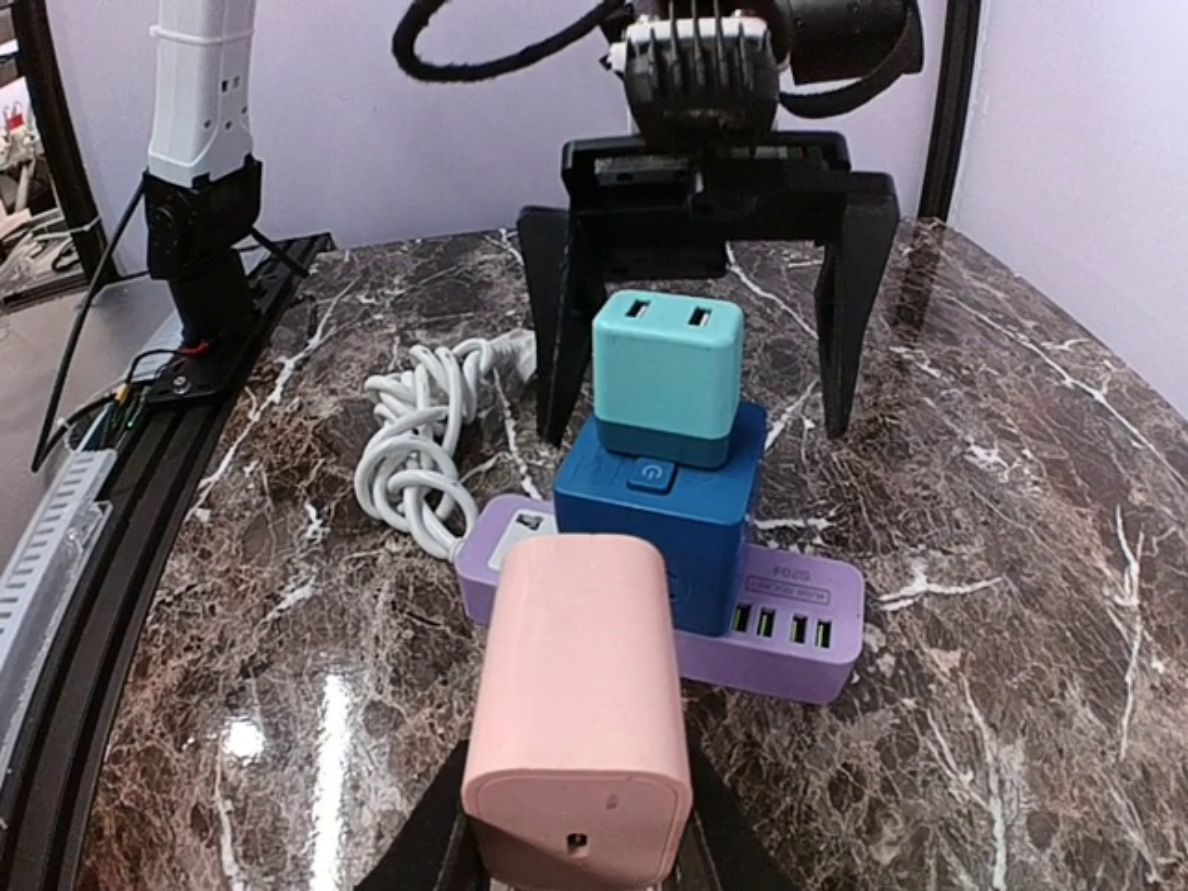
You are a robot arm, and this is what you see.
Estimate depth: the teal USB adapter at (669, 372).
17 centimeters

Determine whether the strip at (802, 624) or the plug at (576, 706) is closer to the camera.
the plug

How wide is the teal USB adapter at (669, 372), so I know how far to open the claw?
4 centimeters

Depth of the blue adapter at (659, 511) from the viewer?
18 centimeters

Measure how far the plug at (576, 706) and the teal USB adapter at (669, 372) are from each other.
11 centimeters

